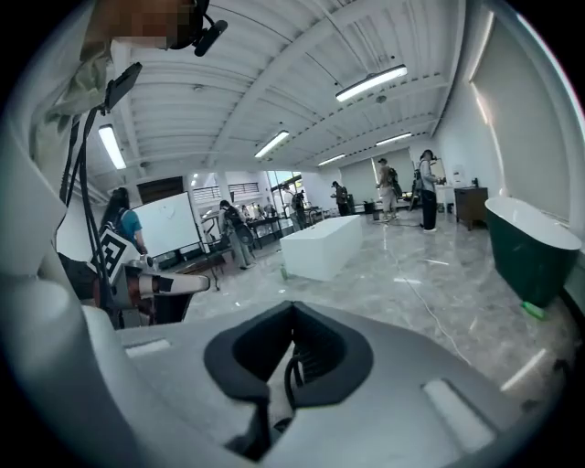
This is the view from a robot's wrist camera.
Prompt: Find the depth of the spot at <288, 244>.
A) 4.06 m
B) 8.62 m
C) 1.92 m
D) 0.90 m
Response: C) 1.92 m

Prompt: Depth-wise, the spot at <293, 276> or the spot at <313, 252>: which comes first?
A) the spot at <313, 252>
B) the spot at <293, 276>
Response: A) the spot at <313, 252>

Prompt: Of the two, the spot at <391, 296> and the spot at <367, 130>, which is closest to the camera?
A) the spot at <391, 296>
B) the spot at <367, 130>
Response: A) the spot at <391, 296>

